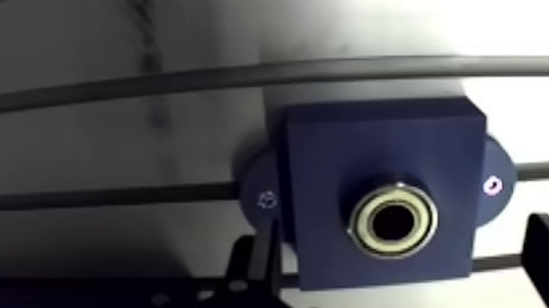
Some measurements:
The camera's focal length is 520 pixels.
Give me the longest visible dimension of the blue housing at pixel [339, 156]. 11.8 cm
To grasp the blue housing at pixel [339, 156], what opening width is needed? 7.6 cm
How far off is the bearing at pixel [393, 218] from whoever took this picture? 19.6 cm
I need the actual distance from the bearing at pixel [393, 218] to the blue housing at pixel [339, 156], not the on-screen one. 3.3 cm
